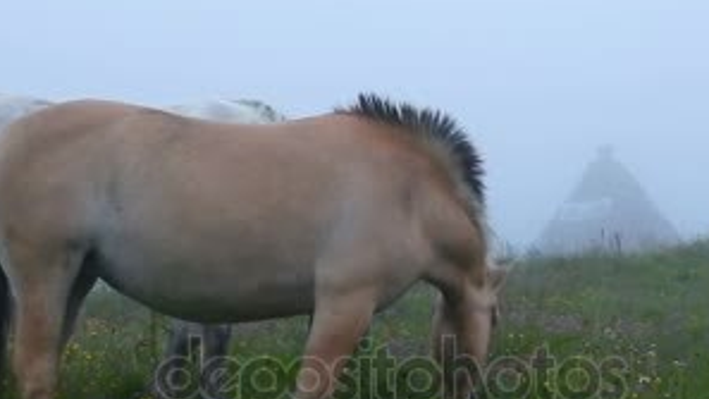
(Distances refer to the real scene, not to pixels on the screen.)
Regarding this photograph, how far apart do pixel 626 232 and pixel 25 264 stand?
87.3ft

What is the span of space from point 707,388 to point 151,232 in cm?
355

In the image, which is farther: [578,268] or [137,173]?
[578,268]

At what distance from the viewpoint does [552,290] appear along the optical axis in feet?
36.5

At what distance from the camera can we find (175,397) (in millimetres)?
6796

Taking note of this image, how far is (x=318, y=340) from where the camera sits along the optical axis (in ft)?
17.4

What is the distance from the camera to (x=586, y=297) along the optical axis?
34.4ft

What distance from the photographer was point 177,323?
7.29 metres

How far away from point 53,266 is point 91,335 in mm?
3647

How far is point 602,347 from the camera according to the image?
25.0ft

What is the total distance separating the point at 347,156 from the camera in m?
5.69

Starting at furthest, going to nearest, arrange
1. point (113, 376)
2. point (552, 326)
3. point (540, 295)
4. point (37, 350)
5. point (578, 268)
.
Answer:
point (578, 268)
point (540, 295)
point (552, 326)
point (113, 376)
point (37, 350)

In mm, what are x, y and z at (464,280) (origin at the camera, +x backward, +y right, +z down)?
(-6040, 647, 479)

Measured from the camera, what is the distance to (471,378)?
603cm

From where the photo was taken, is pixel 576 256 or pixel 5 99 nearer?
pixel 5 99

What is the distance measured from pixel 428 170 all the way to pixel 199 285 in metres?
1.47

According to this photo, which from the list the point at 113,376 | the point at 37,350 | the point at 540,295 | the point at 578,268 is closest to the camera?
the point at 37,350

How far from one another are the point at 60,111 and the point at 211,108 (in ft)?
7.74

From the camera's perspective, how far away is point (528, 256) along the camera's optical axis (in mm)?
14591

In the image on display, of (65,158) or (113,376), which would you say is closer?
(65,158)

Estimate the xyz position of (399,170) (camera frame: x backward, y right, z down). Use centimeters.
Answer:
(-577, 26, -16)

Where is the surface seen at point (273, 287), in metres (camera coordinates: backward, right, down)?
(-5.46, -0.43, 0.47)

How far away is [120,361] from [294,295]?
2.45 metres
